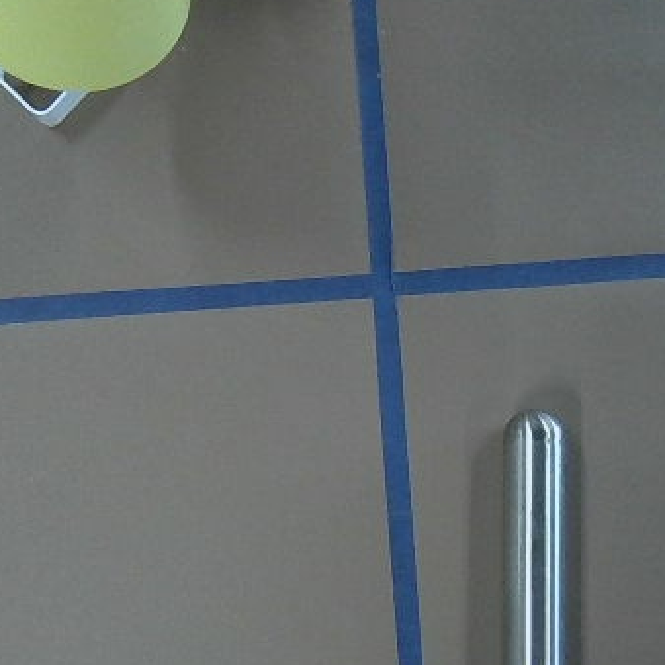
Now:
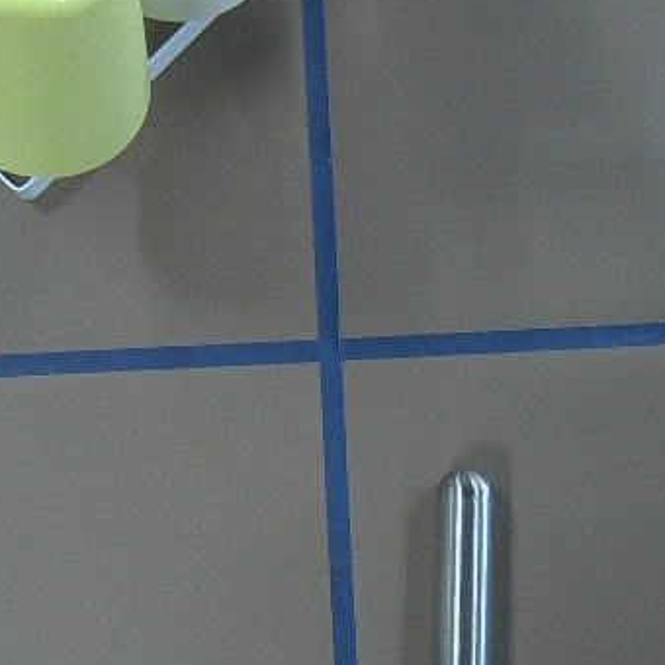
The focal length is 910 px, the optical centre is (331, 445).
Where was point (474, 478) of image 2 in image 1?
[544, 419]
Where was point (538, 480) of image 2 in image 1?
[610, 420]
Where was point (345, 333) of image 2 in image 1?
[399, 266]
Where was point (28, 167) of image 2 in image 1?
[60, 78]
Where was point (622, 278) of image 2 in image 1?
out of view
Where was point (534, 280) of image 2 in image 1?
[604, 204]
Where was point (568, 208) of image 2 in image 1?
[639, 123]
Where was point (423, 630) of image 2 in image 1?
[489, 584]
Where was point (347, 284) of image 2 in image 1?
[400, 212]
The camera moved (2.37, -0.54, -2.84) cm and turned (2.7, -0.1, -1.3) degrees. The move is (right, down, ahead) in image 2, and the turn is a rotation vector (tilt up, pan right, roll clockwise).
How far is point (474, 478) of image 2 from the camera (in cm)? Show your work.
Same point in image 1: (544, 419)
Lens distortion: small
Corrected for the turn = (544, 419) rotated by (-2.7, 0.1, 1.3) degrees = (546, 467)
Disparity in x = 546 − 474 = 72 px
Pixels from centre = 546 − 331 = 215 px
Depth = (focal length × move right − pixels from centre × move ahead) / disparity = (910 × 2.37 − 215 × (-2.84)) / 72 = (2156.7 − (-610.6)) / 72 = 2767.3 / 72 = 38.4 cm
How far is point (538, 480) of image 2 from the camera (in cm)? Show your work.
Same point in image 1: (610, 420)
Lens distortion: small
Corrected for the turn = (610, 420) rotated by (-2.7, 0.1, 1.3) degrees = (612, 469)
Disparity in x = 612 − 538 = 74 px
Pixels from centre = 612 − 331 = 281 px
Depth = (focal length × move right − pixels from centre × move ahead) / disparity = (910 × 2.37 − 281 × (-2.84)) / 74 = (2156.7 − (-798.04)) / 74 = 2954.74 / 74 = 39.9 cm
